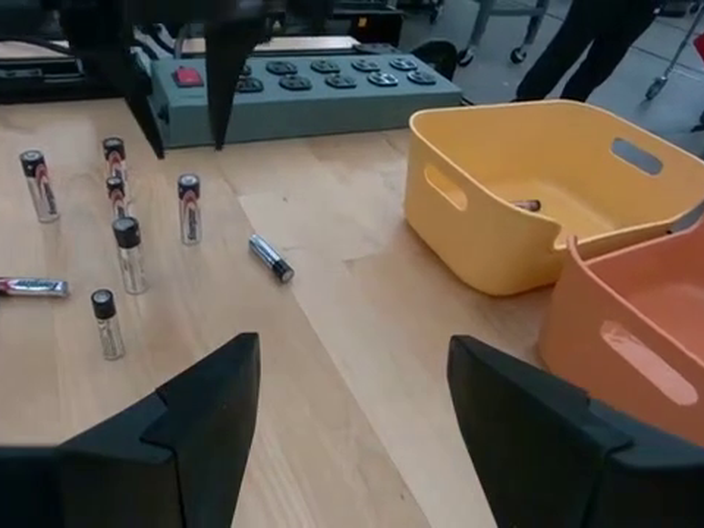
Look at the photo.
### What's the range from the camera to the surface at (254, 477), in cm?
21 cm

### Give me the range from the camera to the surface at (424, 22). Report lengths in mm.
3878 mm

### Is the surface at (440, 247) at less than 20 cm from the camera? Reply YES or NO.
NO

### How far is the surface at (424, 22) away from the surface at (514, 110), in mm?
3940 mm

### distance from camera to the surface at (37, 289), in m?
0.26 m

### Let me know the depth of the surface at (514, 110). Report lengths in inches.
16 in

